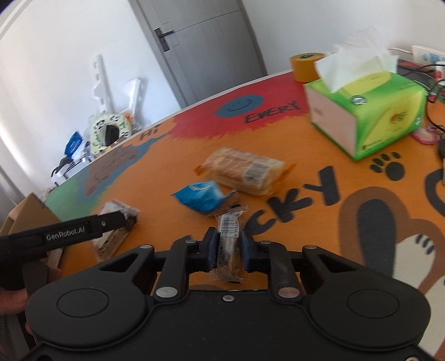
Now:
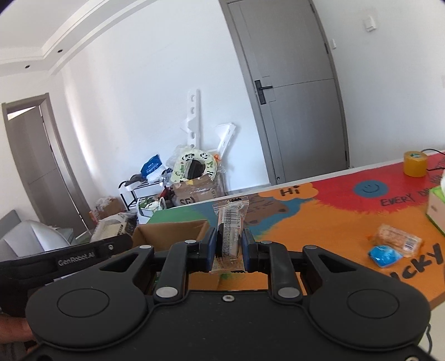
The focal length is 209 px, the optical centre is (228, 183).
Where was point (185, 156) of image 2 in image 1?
[96, 124]
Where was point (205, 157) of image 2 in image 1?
[115, 119]
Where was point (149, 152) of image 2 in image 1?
[69, 132]
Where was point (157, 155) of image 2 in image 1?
[77, 132]
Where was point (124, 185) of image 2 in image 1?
[55, 172]
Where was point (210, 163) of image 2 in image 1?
[122, 124]
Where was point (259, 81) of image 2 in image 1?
[159, 29]
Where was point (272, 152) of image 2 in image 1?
[186, 96]
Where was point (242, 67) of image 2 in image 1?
[140, 19]
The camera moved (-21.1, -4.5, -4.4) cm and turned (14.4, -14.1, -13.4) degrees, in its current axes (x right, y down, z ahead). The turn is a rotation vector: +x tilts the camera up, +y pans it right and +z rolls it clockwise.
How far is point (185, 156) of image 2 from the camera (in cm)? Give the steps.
Match in image 1: (96, 124)
Lens distortion: too large to triangulate
Depth by eye: about 167.8 cm
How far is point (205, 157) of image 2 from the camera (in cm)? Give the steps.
Match in image 1: (115, 119)
Lens distortion: too large to triangulate
Depth by eye: about 169.1 cm
